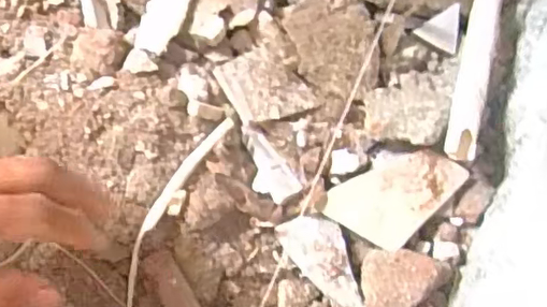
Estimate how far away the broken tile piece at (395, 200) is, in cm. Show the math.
Opposite edges: (352, 232), (433, 152)
Actual span ≈ 7.4 cm
Span in pixels = √((433 − 352)² + (232 − 152)²) = 114 px
Focal length ≈ 630 px
Depth = focal length × actual span / span in pixels = 630 × 7.4 / 114 = 40.9 cm
